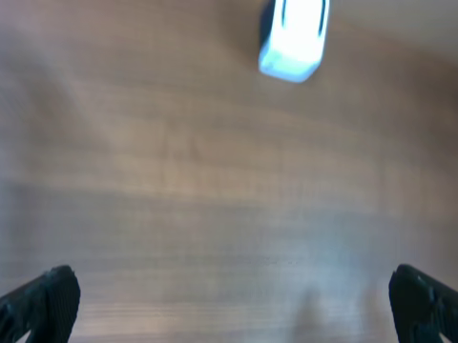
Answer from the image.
how far ahead along the gripper direction is the white scanner located at x=295, y=18
Answer:
I'd say 42.1 centimetres.
Is the white scanner located at x=295, y=18 to the gripper's left or to its right?
Answer:
It's right for the white scanner located at x=295, y=18.
Do the fingers need to come up or go down in the wrist cam's view to aim at the white scanner located at x=295, y=18?
Answer:
It has to go up to point at the white scanner located at x=295, y=18.
